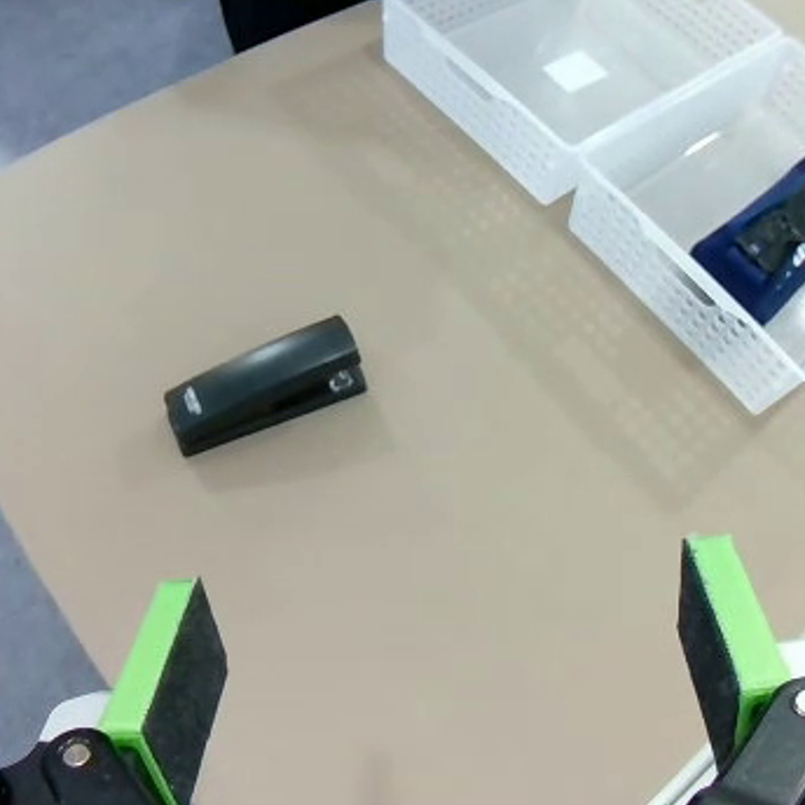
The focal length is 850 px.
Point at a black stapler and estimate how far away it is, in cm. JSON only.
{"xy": [298, 373], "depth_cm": 47.7}
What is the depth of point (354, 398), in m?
0.524
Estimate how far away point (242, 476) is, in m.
0.491
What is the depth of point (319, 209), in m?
0.595
